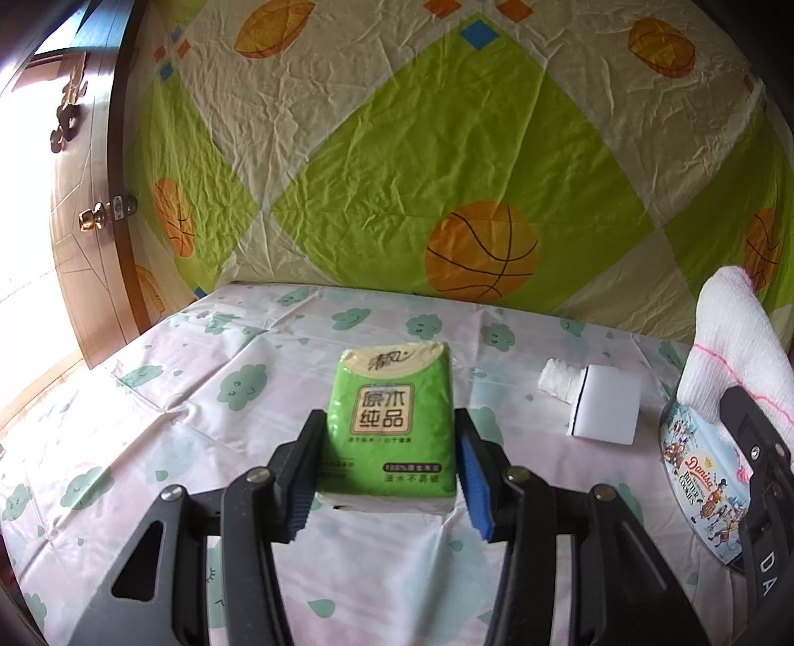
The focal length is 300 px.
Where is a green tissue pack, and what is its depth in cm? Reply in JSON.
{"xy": [387, 456], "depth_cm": 9.6}
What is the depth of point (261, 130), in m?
0.336
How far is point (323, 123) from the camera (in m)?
0.316
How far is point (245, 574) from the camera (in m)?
0.042
